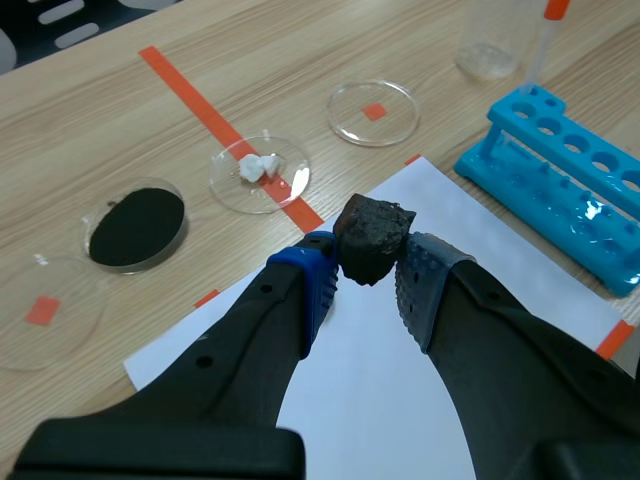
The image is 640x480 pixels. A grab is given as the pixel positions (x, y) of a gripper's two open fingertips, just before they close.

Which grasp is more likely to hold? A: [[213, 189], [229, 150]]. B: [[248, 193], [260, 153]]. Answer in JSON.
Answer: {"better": "B", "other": "misses"}

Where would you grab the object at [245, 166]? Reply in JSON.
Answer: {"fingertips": [[225, 180], [296, 162]]}

